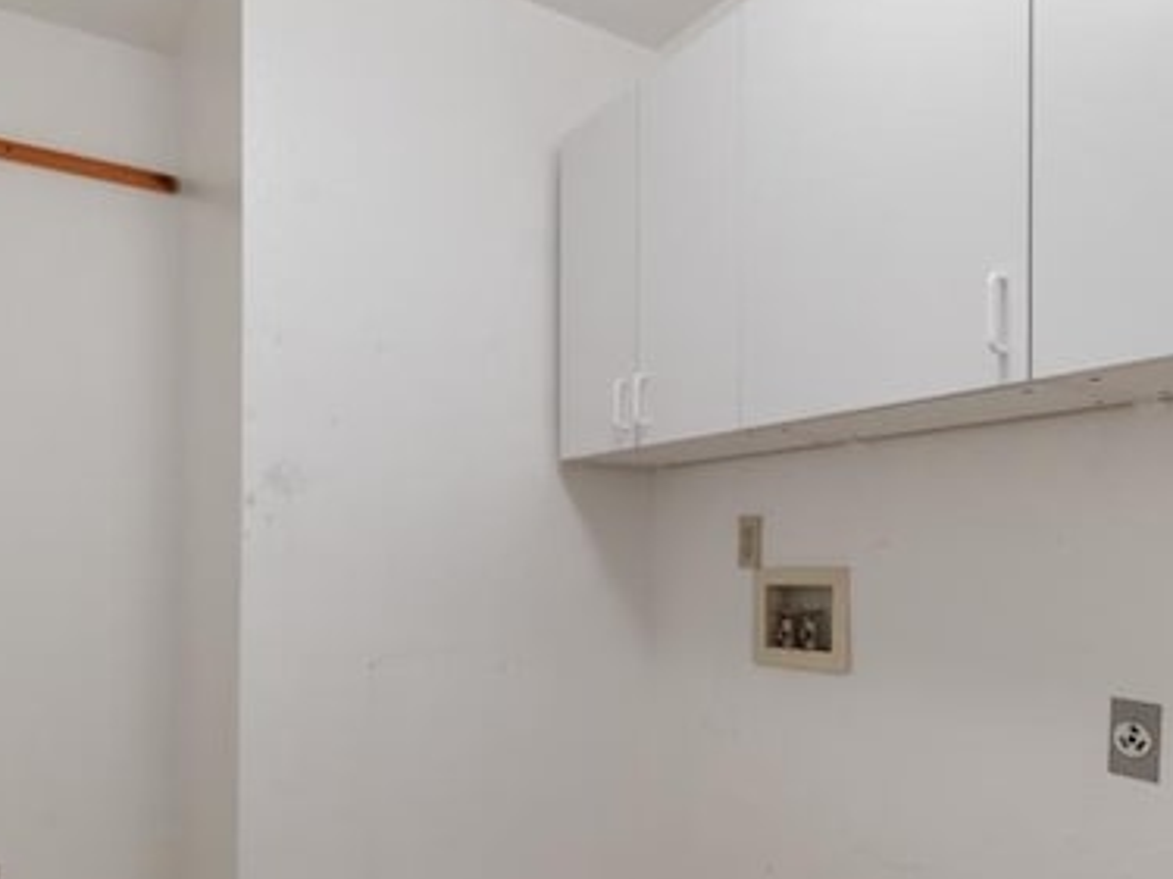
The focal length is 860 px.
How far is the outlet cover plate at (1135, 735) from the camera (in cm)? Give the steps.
Edge pixels: (1137, 699), (1134, 780)
Real size ≈ 12.5 cm
Size in pixels = √((1137 − 1134)² + (780 − 699)²) = 81 px
Distance = focal length × real size / size in pixels = 860 × 12.5 / 81 = 132.7 cm
